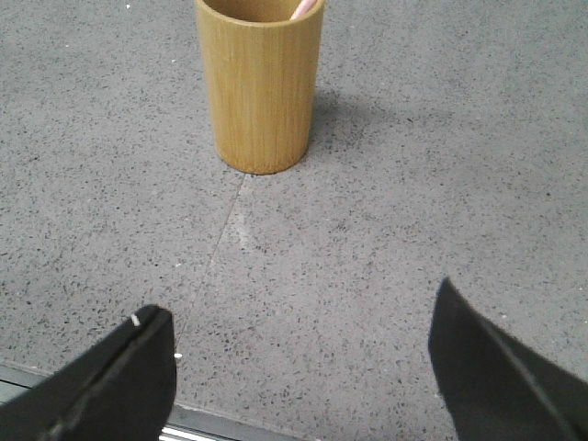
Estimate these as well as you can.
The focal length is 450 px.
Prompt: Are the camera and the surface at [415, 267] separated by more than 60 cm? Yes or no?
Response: No

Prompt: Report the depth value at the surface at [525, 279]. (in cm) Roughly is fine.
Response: 31 cm

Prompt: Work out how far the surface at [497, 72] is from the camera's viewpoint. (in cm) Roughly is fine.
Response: 45 cm

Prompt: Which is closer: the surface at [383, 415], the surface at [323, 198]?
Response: The surface at [383, 415]

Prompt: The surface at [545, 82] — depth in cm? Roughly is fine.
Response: 44 cm

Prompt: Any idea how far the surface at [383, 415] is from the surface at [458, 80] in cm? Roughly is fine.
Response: 32 cm

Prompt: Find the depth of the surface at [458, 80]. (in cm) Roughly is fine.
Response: 44 cm

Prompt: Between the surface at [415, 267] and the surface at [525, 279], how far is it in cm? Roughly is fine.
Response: 8 cm

